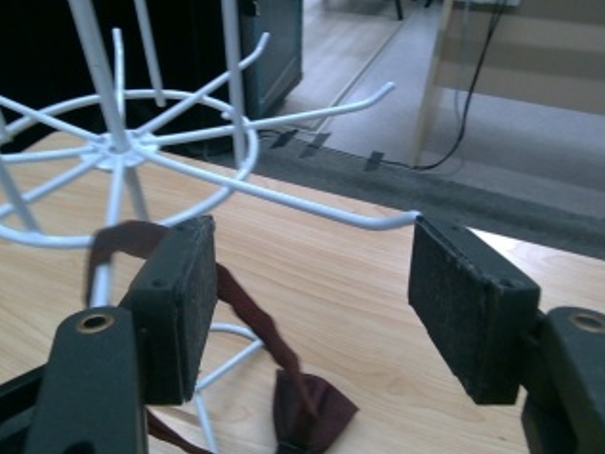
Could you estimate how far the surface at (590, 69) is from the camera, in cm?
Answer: about 120.8 centimeters
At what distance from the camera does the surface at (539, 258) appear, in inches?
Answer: about 15.2 inches
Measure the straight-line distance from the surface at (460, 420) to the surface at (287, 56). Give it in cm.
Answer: about 194.9 centimeters
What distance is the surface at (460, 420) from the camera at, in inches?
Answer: about 11.0 inches
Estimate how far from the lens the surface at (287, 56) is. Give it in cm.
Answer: about 197.4 centimeters
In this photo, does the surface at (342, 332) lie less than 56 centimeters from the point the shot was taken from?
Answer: yes
